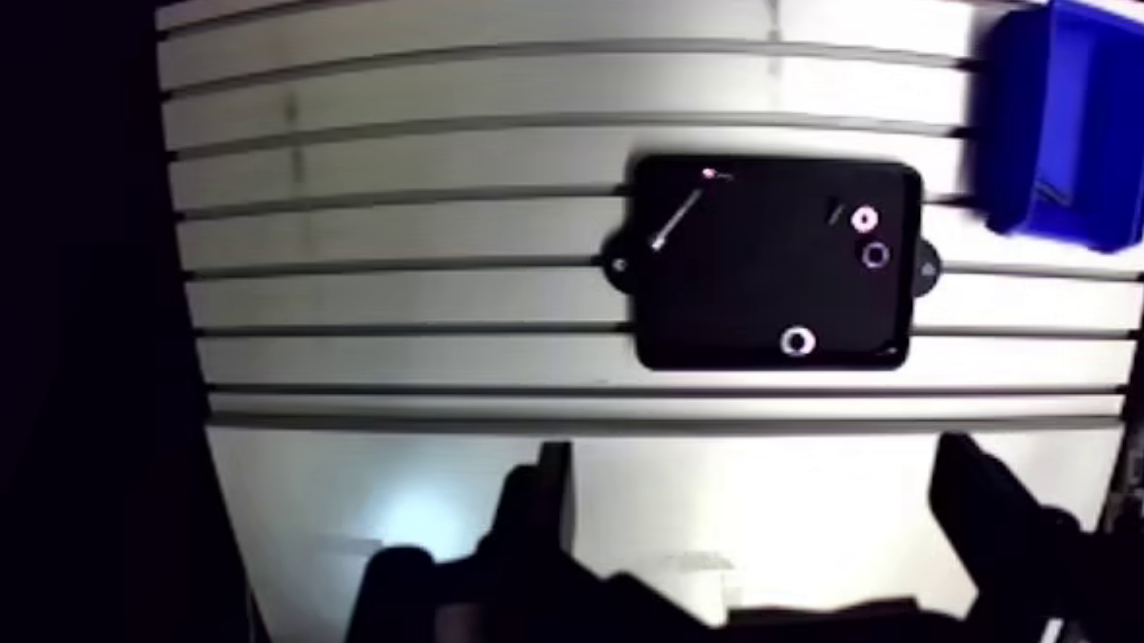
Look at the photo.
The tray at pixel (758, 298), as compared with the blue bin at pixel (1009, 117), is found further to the left in the image.
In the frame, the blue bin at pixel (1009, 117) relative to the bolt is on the right.
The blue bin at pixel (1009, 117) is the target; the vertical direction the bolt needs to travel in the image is up.
